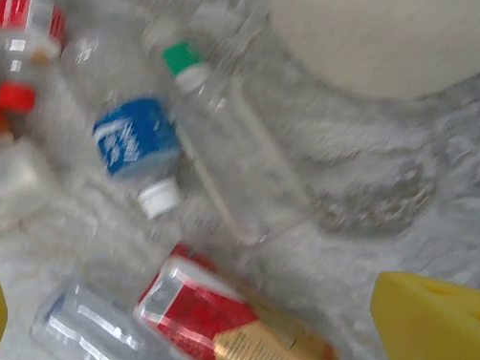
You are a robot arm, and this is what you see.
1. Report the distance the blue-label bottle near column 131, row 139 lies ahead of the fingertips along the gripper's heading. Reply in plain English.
Looking down the gripper's axis, the fingertips are behind the blue-label bottle near column 131, row 139 by 19 centimetres.
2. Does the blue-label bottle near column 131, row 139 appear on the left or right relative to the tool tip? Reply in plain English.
The lateral correction needed for the blue-label bottle near column 131, row 139 is to the left.
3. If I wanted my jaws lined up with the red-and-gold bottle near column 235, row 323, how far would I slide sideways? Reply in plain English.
The sideways correction needed to align the end effector with the red-and-gold bottle near column 235, row 323 is 3 centimetres to the right.
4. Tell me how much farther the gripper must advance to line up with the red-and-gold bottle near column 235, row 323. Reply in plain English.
The approach depth from the fingertips to the red-and-gold bottle near column 235, row 323 is about 11 centimetres.
